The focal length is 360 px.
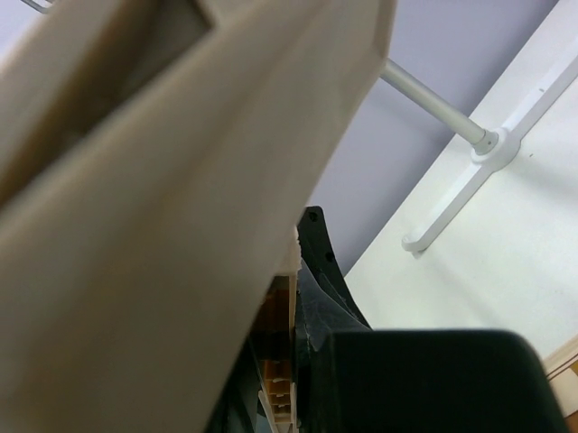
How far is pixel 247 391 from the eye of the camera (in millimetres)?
87

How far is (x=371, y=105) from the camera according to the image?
0.655 m

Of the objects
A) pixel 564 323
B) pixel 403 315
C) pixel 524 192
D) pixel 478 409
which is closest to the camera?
pixel 478 409

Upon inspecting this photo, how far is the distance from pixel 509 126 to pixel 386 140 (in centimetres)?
23.0

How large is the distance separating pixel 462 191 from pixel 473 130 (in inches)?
3.38

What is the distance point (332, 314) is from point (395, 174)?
0.655 metres

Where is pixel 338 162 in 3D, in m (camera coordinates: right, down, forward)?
(0.093, -0.110, 0.697)

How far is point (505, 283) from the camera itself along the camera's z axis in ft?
1.219

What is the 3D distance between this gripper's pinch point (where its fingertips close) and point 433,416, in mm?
121

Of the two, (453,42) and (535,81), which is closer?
(535,81)

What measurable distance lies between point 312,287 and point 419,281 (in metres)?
0.445

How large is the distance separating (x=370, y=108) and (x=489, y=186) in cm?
26.6

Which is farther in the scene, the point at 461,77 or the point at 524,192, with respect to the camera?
the point at 461,77

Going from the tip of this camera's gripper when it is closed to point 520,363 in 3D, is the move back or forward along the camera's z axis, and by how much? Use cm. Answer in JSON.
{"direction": "back", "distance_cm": 11.7}

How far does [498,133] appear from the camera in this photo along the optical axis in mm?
479

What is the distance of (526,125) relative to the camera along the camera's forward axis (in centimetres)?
46.8

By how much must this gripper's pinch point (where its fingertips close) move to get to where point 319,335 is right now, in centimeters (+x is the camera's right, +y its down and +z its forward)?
(1.1, 0.4, -7.7)

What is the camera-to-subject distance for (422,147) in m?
0.681

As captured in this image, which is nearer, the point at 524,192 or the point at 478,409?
the point at 478,409

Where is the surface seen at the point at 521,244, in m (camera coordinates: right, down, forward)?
(0.249, 0.027, 0.381)

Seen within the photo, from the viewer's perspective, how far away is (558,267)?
0.327m

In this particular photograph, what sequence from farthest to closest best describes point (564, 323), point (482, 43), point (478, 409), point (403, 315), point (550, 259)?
point (482, 43), point (403, 315), point (550, 259), point (564, 323), point (478, 409)

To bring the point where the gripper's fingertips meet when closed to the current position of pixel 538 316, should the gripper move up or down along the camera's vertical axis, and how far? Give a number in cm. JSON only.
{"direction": "down", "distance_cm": 6.9}

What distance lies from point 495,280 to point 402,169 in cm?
35.3

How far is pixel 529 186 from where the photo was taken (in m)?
0.417

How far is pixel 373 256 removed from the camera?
0.681m

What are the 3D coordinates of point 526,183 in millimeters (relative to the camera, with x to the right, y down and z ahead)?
(282, -43, 424)
